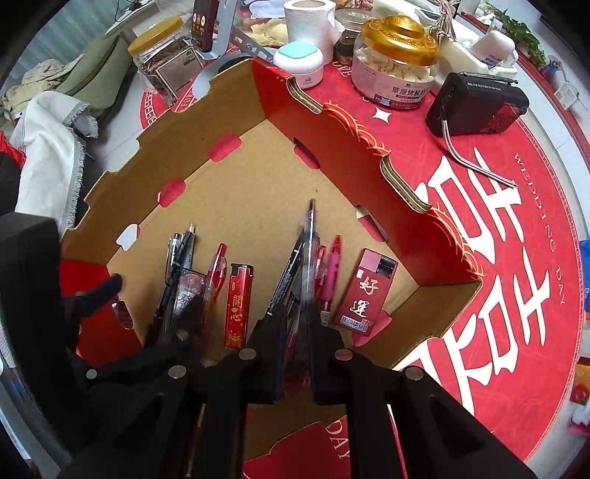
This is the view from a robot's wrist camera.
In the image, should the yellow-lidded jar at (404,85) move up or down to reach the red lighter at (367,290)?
down
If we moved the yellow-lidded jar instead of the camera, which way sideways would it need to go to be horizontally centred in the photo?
left
